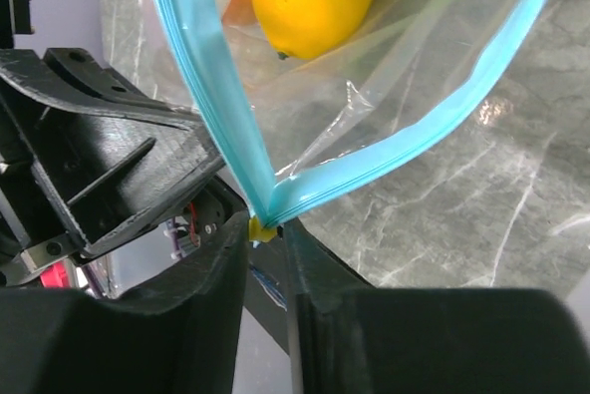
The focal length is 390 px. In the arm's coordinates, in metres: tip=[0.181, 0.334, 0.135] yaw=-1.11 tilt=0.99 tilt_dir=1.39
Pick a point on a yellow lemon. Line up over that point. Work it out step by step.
Yellow lemon: pixel (309, 8)
Spot straight below the gripper: (438, 159)
Error right in the image ~ -0.044 m
Error up in the image ~ 0.079 m
Image right, in the arm's axes = (cos(yaw), sin(yaw)) = (cos(-1.11), sin(-1.11)) = (0.445, -0.896)
Image up, in the arm's axes = (-sin(yaw), cos(yaw)) = (0.896, 0.445)
Move = error right * image right + error up * image up = -0.044 * (0.445, -0.896) + 0.079 * (0.896, 0.445) = (0.051, 0.075) m
Goal = tip + move = (0.181, 0.334) + (0.051, 0.075) = (0.232, 0.409) m
Length of the move = sqrt(0.051**2 + 0.075**2) = 0.091 m
Lined up to begin with (within 0.02 m)? 0.091 >= 0.02, so no
